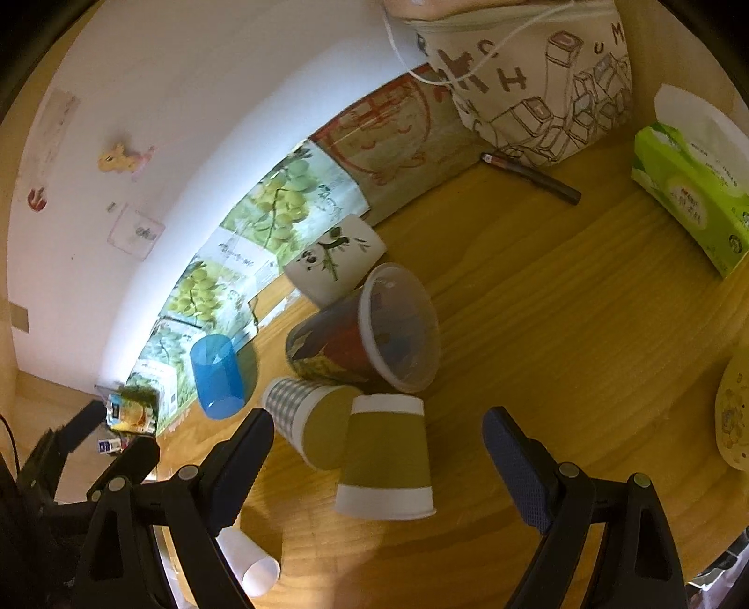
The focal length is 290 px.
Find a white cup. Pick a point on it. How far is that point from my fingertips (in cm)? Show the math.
Where the fingertips would meet: pixel (381, 410), depth: about 12.9 cm
White cup: pixel (331, 265), depth: about 24.6 cm
Ahead = object depth - fingertip depth = 24.6 - 12.9 = 11.7 cm
Right of the fingertips: about -4.2 cm
Down from the fingertips: about -9.3 cm
Distance = sqrt(ahead^2 + right^2 + down^2) = sqrt(11.7^2 + (-4.2)^2 + (-9.3)^2) = 15.5 cm
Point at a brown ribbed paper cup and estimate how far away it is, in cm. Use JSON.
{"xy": [386, 480], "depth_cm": 15.9}
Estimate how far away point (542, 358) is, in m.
0.185
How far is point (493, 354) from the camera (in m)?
0.206
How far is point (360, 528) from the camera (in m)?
0.216
